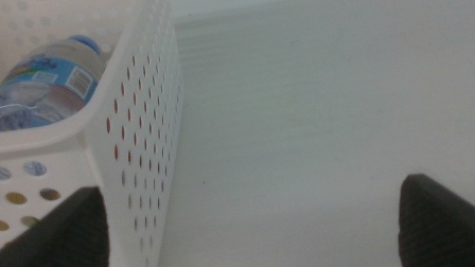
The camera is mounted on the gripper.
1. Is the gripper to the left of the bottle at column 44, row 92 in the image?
no
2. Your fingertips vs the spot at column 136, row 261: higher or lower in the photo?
higher
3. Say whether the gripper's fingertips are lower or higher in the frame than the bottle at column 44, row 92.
lower
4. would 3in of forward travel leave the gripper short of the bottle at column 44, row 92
yes
